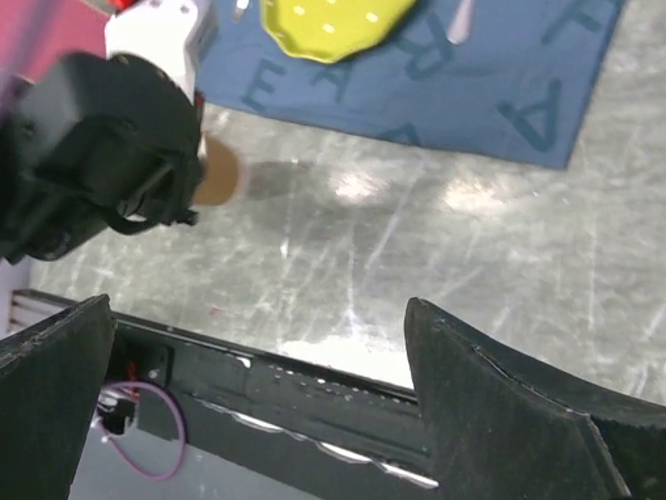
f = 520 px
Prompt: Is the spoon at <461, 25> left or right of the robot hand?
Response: right

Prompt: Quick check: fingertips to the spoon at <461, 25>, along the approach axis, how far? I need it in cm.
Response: 36.7

